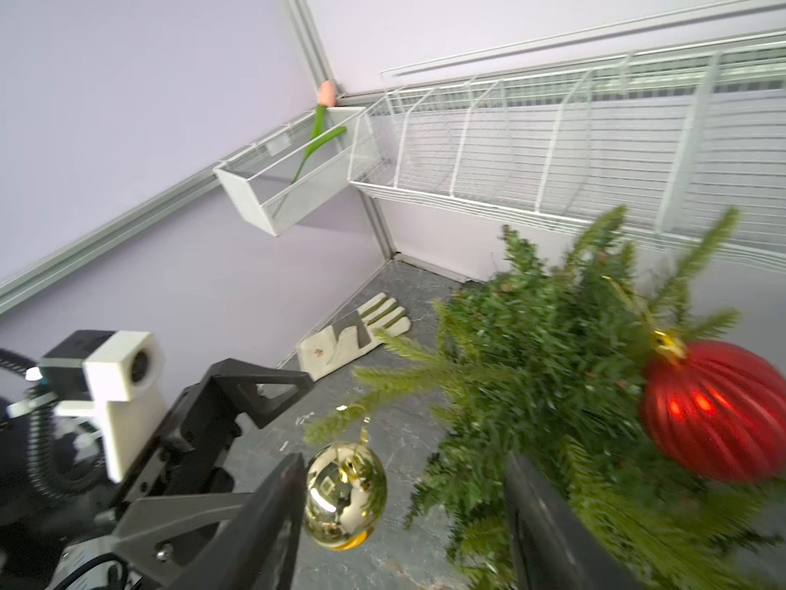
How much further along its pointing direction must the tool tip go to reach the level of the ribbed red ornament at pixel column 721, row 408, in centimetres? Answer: 3.9 cm
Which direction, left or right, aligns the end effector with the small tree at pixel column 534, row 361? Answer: right
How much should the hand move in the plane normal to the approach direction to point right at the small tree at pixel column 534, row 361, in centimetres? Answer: right 8.1 cm, down 4.2 cm
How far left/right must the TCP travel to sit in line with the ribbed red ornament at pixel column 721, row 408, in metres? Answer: right 0.131 m
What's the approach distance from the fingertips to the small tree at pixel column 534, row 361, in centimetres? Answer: 10.3 cm
